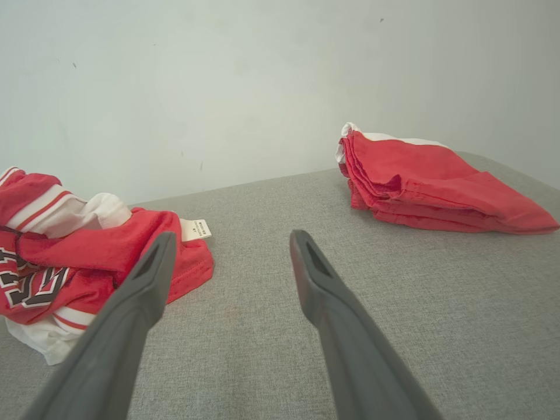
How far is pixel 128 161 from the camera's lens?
599mm

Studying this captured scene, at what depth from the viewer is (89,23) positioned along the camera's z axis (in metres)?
0.492

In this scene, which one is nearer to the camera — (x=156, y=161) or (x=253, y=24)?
(x=253, y=24)

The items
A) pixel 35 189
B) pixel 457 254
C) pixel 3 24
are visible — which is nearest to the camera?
pixel 35 189

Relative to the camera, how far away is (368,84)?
1.921 ft

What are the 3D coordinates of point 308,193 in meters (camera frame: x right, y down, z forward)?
(0.039, -0.022, 0.398)

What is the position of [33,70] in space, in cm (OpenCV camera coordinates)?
(-47.7, -27.5, 50.8)

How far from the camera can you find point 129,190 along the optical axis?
0.626 meters

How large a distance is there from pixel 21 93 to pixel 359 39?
66.2cm

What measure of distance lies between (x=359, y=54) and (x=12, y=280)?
61.3cm

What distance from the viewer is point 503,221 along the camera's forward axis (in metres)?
0.267

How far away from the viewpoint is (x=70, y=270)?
8.36 inches

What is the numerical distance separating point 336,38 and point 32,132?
641mm

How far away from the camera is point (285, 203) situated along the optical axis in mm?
379

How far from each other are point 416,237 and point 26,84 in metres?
0.727

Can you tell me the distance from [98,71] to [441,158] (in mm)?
597

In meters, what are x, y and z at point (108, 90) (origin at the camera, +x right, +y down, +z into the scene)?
(-0.336, -0.238, 0.538)

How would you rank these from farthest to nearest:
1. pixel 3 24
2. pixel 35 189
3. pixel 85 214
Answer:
pixel 3 24 > pixel 85 214 > pixel 35 189

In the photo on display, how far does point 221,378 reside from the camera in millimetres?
181

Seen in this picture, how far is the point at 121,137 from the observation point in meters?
0.577

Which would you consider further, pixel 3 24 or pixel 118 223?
pixel 3 24

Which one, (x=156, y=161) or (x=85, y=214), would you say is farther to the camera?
(x=156, y=161)

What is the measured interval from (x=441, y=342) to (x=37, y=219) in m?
0.318
